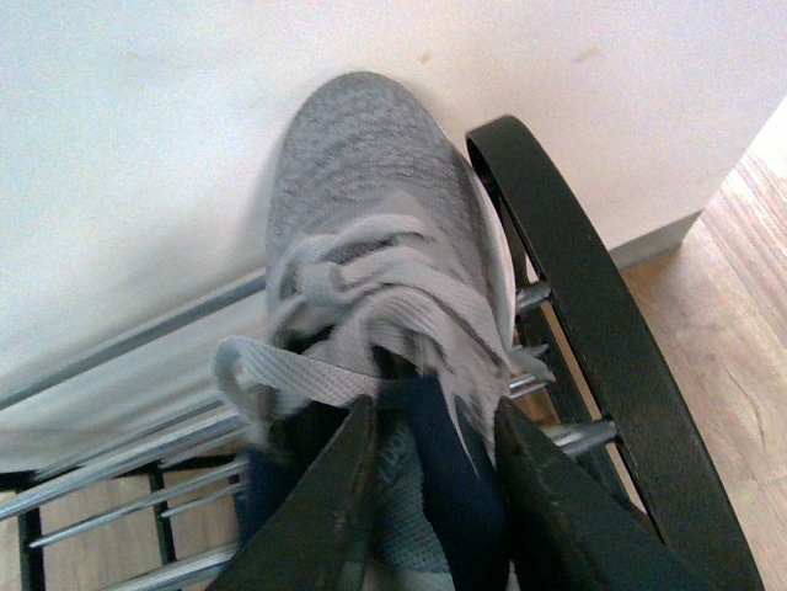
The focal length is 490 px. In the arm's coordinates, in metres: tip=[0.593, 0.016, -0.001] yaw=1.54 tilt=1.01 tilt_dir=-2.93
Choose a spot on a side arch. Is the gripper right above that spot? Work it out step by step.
Side arch: at (578, 283)
Spot straight below the gripper: (432, 411)
Error right in the picture ~ 0.034 m
Error up in the picture ~ 0.039 m
Picture right, in the arm's axes = (cos(yaw), sin(yaw)) = (cos(1.54), sin(1.54)) = (0.031, 1.000)
Picture up, in the arm's axes = (-sin(yaw), cos(yaw)) = (-1.000, 0.031)
Move = error right * picture right + error up * picture up = 0.034 * (0.031, 1.000) + 0.039 * (-1.000, 0.031) = (-0.038, 0.035) m
Goal = tip + move = (0.593, 0.016) + (-0.038, 0.035) = (0.555, 0.051) m
Length of the move = sqrt((-0.038)**2 + 0.035**2) = 0.052 m
Lined up (within 0.02 m)? 0.052 >= 0.02, so no
